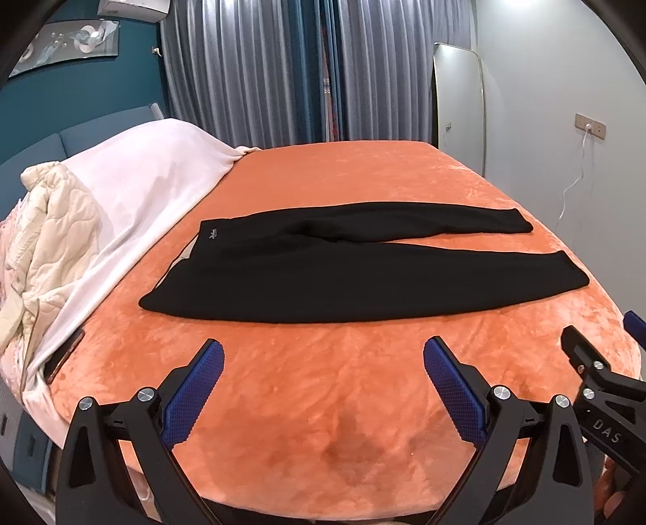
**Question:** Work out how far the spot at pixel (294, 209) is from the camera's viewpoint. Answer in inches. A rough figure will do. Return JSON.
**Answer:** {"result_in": 25}

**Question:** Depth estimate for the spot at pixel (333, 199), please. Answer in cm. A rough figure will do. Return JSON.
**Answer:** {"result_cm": 71}

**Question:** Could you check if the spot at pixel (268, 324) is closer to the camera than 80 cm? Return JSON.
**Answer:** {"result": true}

